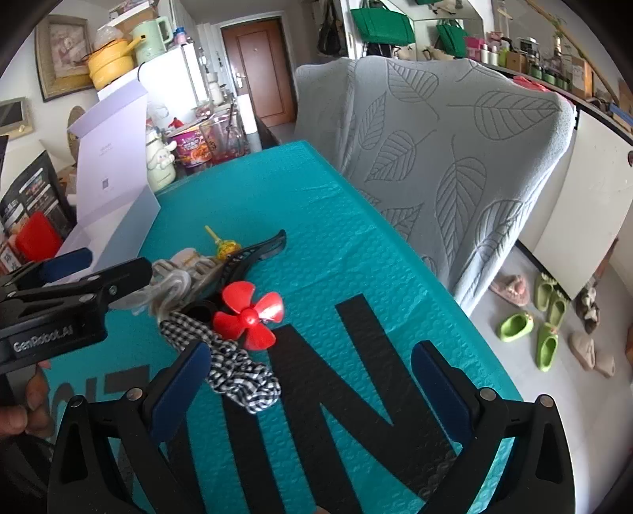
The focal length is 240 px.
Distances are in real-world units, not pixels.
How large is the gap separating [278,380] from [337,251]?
4.91 inches

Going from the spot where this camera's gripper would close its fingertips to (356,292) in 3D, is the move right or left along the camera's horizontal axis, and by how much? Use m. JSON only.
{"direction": "right", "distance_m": 0.035}

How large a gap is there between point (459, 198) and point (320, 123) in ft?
1.94

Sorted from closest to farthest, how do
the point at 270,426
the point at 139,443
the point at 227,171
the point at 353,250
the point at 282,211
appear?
the point at 139,443, the point at 270,426, the point at 353,250, the point at 282,211, the point at 227,171

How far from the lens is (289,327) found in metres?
0.18

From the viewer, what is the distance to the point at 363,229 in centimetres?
23.2

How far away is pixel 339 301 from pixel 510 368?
1049 mm

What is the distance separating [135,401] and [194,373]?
0.107 feet

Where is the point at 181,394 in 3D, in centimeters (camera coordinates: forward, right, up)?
(7.5, -5.0, -4.8)

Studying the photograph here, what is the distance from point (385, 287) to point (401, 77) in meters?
0.41

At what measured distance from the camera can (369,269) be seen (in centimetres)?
20.1

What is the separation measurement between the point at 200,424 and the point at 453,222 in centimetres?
37.3

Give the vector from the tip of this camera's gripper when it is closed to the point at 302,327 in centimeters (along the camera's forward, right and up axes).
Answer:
(5.2, -0.8, -0.8)

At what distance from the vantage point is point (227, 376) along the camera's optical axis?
127 mm

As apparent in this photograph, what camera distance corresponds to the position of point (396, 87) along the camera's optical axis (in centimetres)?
33.7

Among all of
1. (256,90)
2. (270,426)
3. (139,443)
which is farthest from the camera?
(256,90)

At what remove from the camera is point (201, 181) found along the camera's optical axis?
399 mm

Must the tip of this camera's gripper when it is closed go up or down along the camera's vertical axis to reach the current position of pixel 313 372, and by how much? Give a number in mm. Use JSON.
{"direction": "down", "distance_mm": 33}

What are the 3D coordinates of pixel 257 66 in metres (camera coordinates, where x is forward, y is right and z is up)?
(2.645, -0.797, 3.053)

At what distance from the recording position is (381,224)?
231 millimetres

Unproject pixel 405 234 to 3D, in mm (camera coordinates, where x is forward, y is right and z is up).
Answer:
(380, 156, 58)

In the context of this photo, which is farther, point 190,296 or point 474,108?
point 474,108

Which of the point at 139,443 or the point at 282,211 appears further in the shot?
the point at 282,211

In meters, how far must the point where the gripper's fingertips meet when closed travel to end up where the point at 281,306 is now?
0.05

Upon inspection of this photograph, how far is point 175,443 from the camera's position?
0.409 feet

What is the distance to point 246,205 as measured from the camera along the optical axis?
30.9 cm

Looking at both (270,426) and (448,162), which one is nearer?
(270,426)
